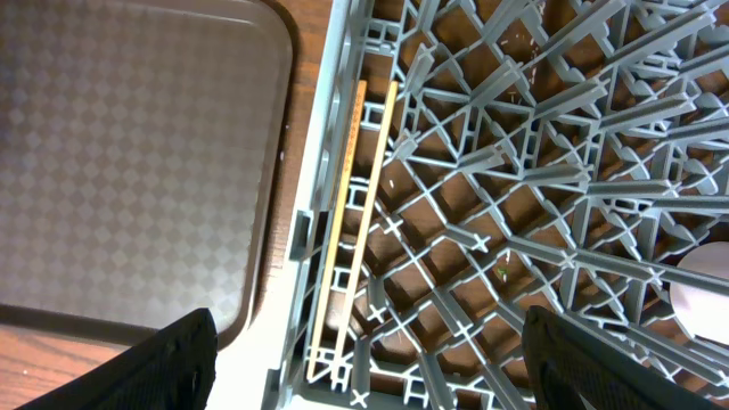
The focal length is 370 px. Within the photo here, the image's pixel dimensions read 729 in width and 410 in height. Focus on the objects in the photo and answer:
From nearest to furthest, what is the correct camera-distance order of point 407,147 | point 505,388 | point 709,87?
point 407,147 < point 505,388 < point 709,87

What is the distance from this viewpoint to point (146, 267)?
315 mm

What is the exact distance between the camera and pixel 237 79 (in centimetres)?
31.3

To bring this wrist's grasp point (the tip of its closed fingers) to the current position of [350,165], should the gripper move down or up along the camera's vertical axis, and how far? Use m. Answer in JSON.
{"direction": "up", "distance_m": 0.064}

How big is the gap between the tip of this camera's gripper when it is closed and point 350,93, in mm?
210

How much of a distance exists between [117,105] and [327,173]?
20.6 centimetres

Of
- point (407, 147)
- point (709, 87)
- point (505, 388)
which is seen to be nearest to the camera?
point (407, 147)

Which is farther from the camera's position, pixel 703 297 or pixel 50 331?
pixel 50 331

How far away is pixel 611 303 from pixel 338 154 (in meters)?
0.248

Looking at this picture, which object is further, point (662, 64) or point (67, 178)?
point (67, 178)

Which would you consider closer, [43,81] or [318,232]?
[318,232]

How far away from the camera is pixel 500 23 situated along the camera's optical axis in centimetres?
26.5

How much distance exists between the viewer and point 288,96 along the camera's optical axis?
31.4 cm

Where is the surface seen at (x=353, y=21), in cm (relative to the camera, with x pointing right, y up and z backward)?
(-0.5, 11.9, -24.1)

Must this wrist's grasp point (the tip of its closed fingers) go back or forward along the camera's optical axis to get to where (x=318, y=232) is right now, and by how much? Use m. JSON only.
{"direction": "forward", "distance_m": 0.195}

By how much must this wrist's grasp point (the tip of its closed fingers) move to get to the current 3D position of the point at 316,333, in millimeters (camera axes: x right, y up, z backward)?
(-36, -69, -200)

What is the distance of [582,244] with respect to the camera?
294 mm

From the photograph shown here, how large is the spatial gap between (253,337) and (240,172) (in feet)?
0.466

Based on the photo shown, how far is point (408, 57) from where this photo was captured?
306mm

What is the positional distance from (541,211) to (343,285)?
17.6cm

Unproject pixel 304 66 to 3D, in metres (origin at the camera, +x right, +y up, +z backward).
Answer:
(-0.048, 0.116, -0.313)

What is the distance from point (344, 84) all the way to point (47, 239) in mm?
290

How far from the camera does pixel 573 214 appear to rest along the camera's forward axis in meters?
0.298

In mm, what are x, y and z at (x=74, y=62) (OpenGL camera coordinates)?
(-246, 121, -314)

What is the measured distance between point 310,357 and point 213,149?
0.190 metres

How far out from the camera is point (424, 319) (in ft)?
1.027

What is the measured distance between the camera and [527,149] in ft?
0.983
